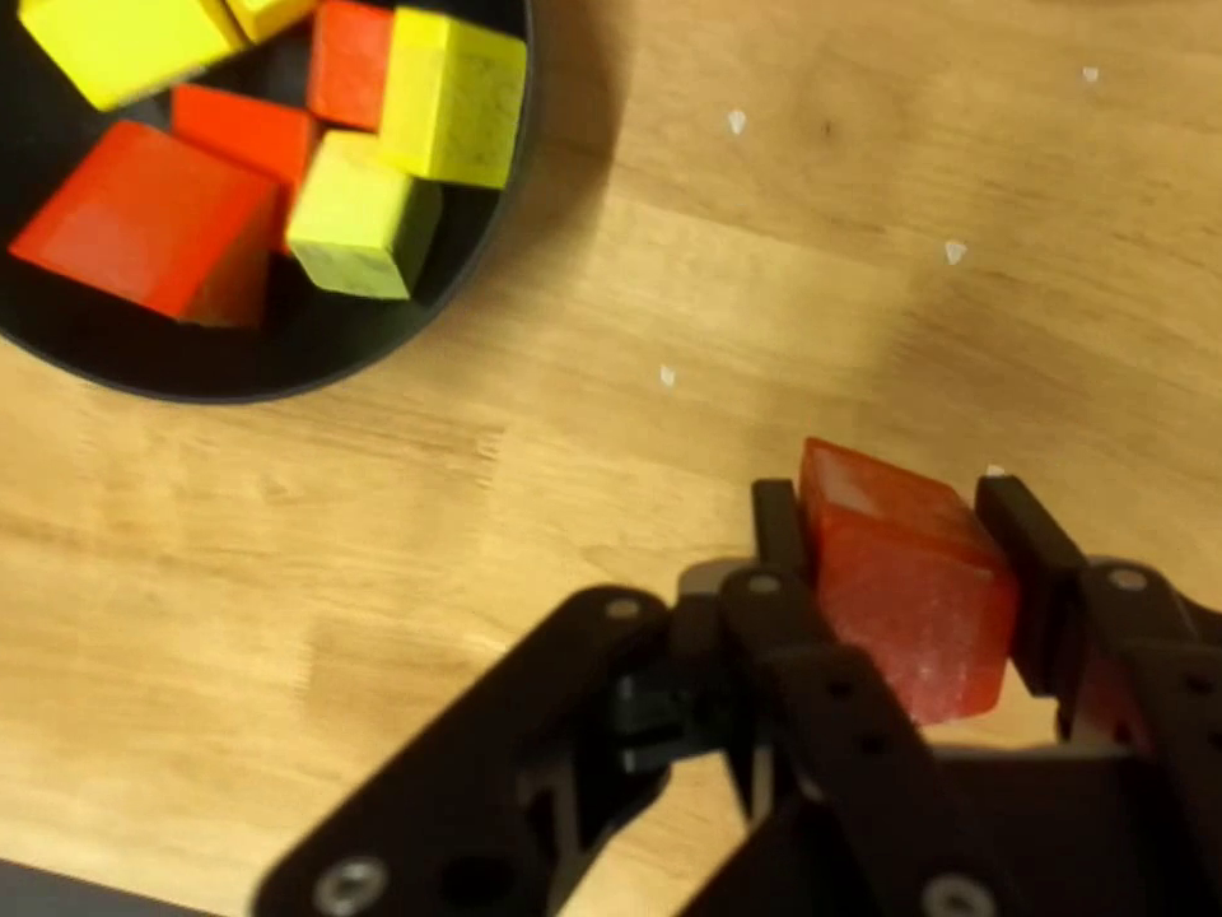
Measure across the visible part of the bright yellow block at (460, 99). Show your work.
True size ≈ 3.3 cm
Opposite edges: (386, 89), (521, 108)
Size in pixels = √((521 − 386)² + (108 − 89)²) = 136 px
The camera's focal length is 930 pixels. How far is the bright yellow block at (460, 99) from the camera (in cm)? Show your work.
Depth = focal length × true size ÷ size in pixels = 930 × 3.3 ÷ 136 = 22.6 cm
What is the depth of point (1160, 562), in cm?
29.6
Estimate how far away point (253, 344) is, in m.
0.255
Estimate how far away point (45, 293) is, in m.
0.238
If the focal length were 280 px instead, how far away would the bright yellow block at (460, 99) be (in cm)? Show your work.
Depth = focal length × true size ÷ size in pixels = 280 × 3.3 ÷ 136 = 6.8 cm
